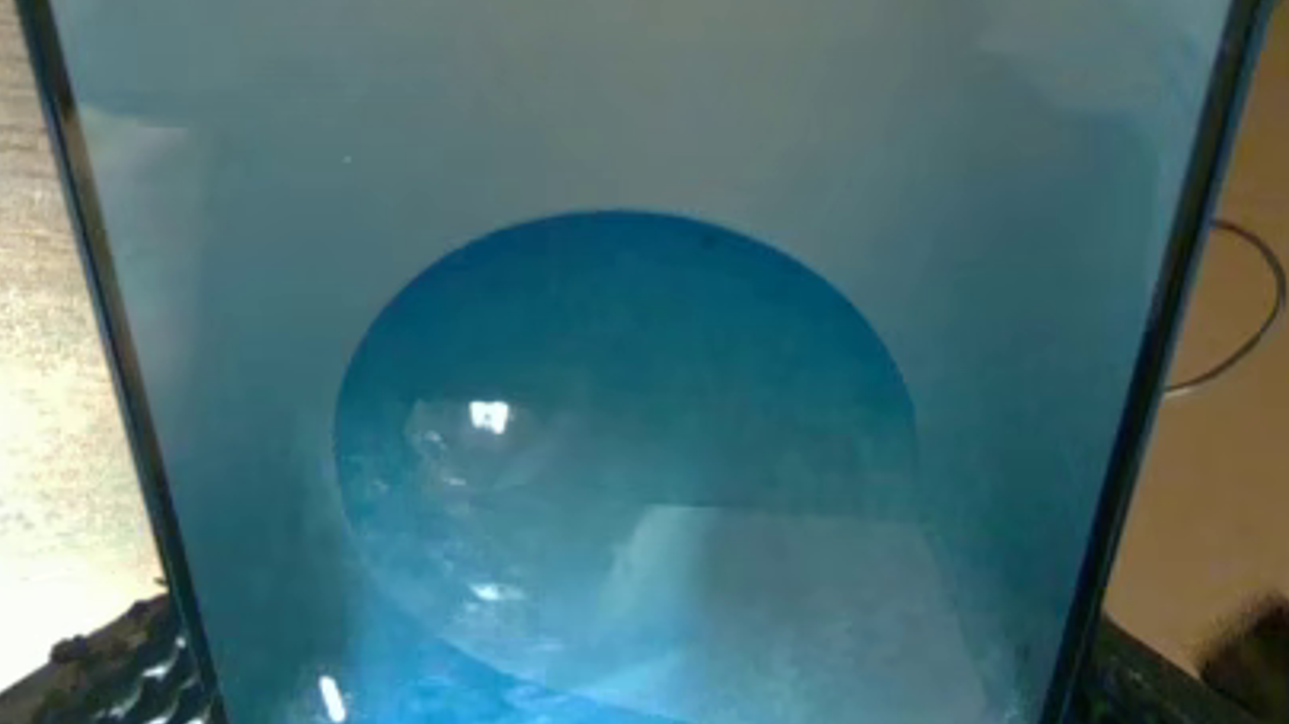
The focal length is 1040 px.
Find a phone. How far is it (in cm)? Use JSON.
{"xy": [642, 74], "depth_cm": 6.6}
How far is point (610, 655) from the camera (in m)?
0.086
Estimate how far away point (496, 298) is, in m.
0.073
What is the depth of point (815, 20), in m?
0.064
